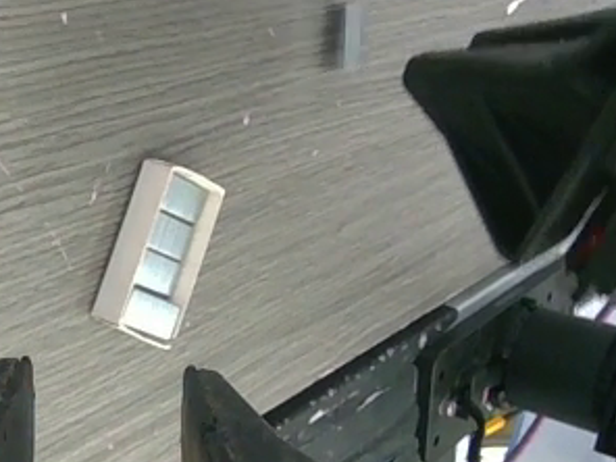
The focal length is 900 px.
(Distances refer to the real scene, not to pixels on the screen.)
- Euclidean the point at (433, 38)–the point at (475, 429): 24 cm.
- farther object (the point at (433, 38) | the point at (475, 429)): The point at (475, 429).
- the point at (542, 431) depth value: 60 cm.
